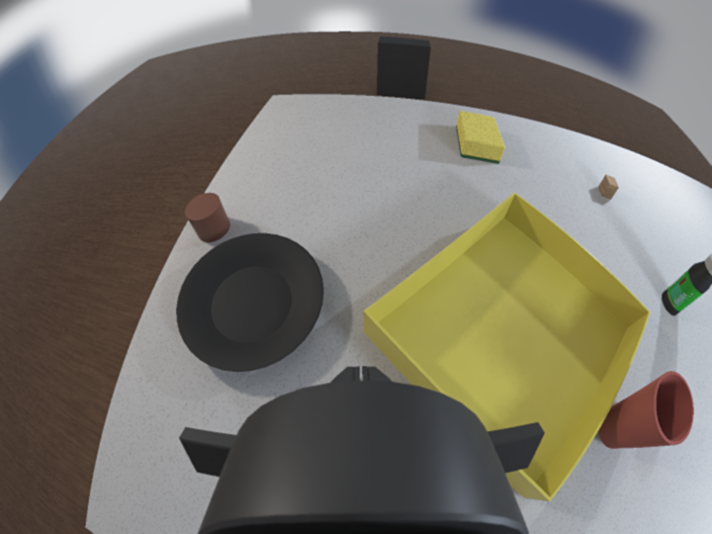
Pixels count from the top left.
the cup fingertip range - 0.266 meters
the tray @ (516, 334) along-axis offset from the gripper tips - 0.162 meters
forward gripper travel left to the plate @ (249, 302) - 0.195 meters
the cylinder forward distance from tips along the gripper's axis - 0.243 meters
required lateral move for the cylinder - left
